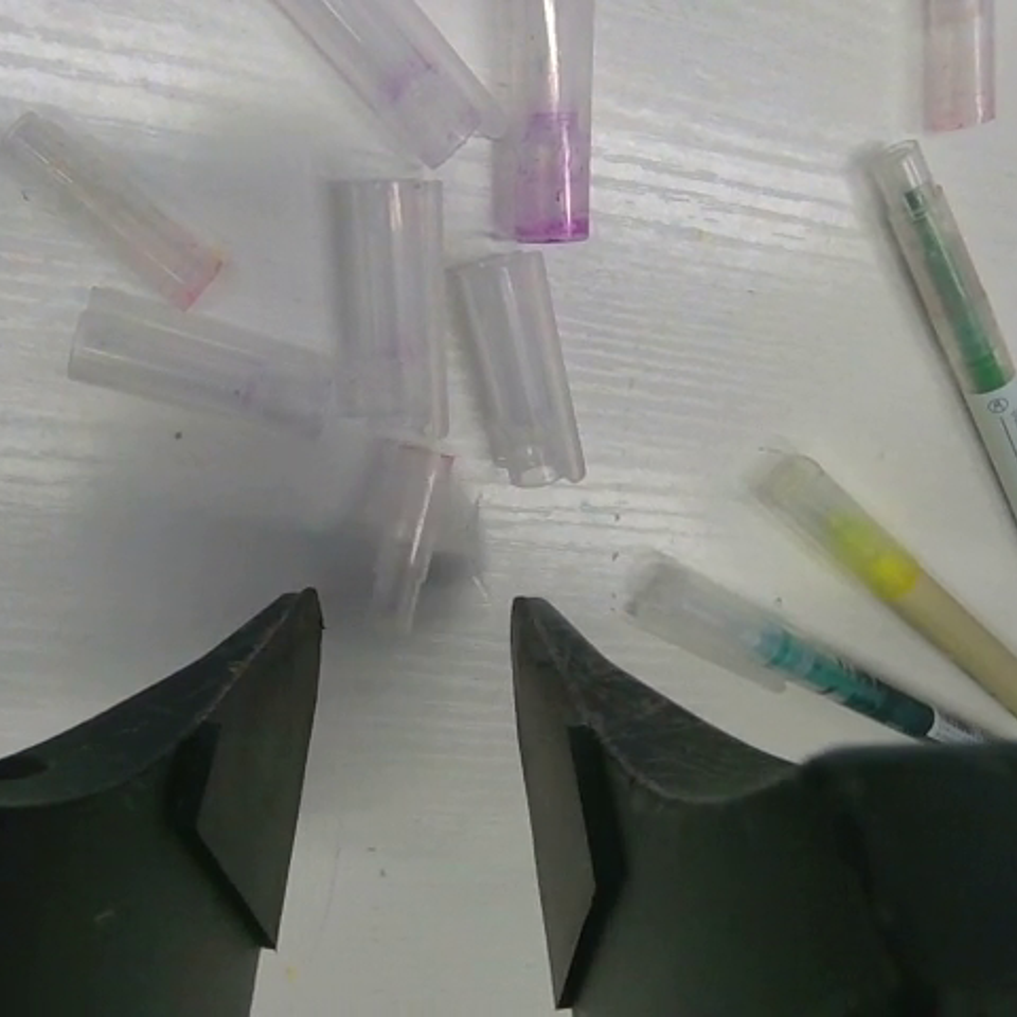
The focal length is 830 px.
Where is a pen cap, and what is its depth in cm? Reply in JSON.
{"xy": [505, 291], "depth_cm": 14.2}
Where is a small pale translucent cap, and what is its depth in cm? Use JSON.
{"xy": [960, 85], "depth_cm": 14.5}
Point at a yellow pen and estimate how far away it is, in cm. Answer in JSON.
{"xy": [795, 488], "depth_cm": 16.7}
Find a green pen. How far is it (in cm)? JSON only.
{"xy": [929, 234], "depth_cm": 15.2}
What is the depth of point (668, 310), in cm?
15.0
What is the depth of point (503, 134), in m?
0.132
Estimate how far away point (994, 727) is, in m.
0.208
